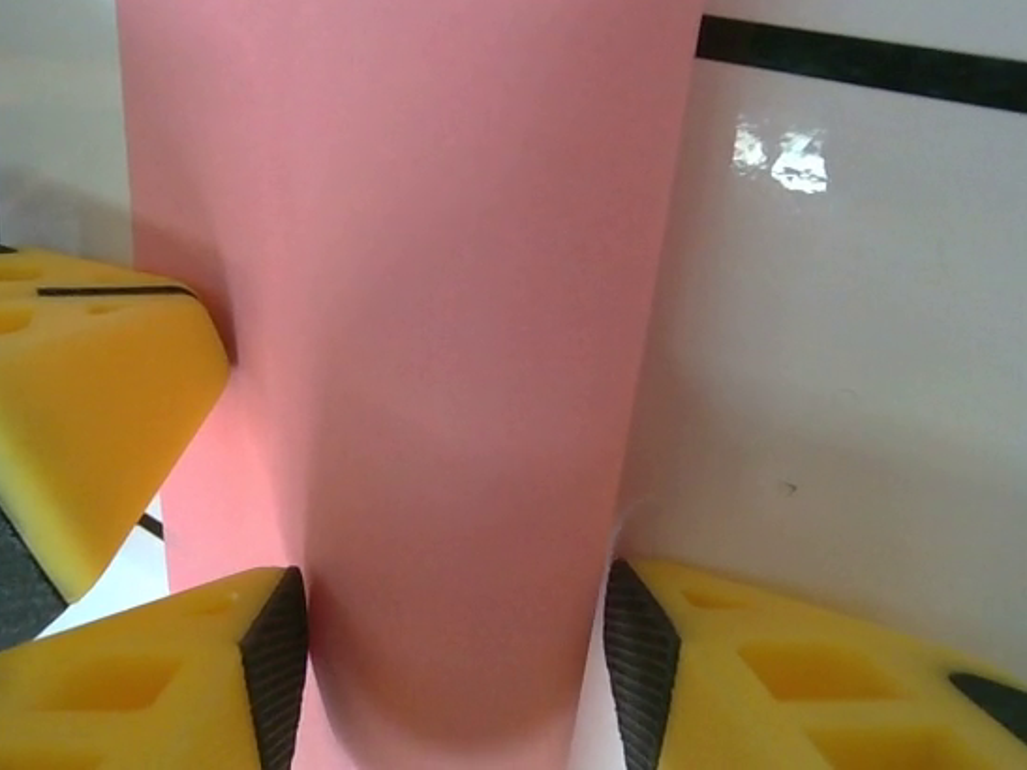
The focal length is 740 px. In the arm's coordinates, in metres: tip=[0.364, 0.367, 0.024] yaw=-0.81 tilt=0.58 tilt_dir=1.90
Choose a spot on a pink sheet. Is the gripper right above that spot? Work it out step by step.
Pink sheet: pixel (406, 79)
Spot straight below the gripper: (462, 595)
Gap right in the picture ≈ -0.005 m
Gap up in the picture ≈ 0.063 m
Picture right, in the arm's axes = (cos(yaw), sin(yaw)) = (cos(-0.81), sin(-0.81)) = (0.689, -0.724)
Picture up, in the arm's axes = (-sin(yaw), cos(yaw)) = (0.724, 0.689)
Move = gap right × picture right + gap up × picture up = -0.005 × (0.689, -0.724) + 0.063 × (0.724, 0.689) = (0.042, 0.047) m
Goal = tip + move = (0.364, 0.367) + (0.042, 0.047) = (0.406, 0.414) m
Distance to move = √(0.042² + 0.047²) = 0.063 m
Lined up (within 0.02 m)? 0.063 ≥ 0.02, so no
